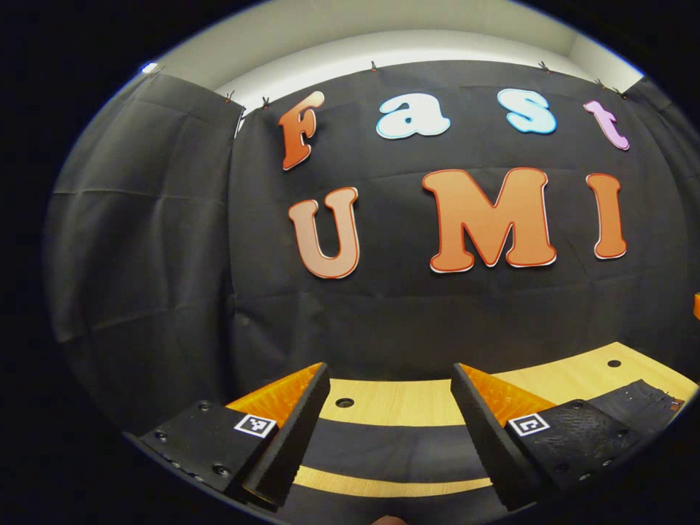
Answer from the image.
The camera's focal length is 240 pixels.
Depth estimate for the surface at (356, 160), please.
73.9 cm.

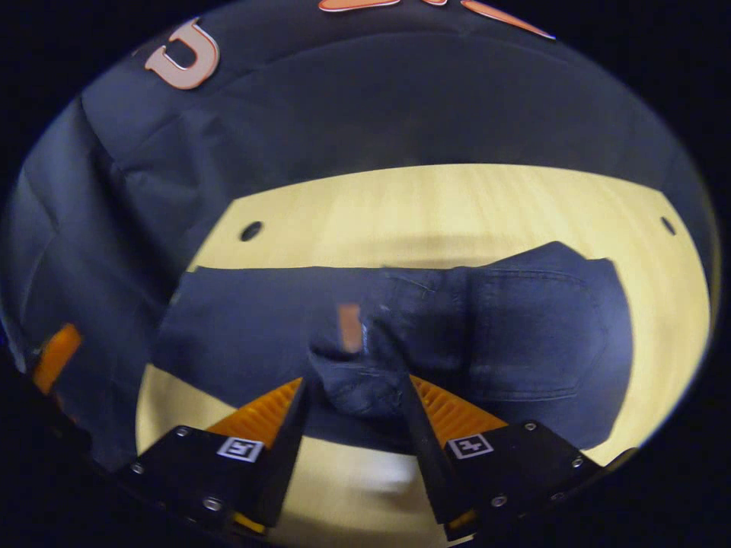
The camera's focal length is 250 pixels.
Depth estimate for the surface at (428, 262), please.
23.8 cm.

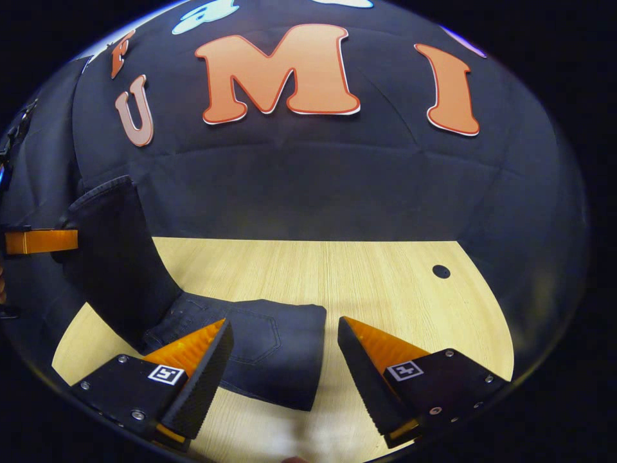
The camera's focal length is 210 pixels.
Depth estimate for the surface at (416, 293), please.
40.5 cm.

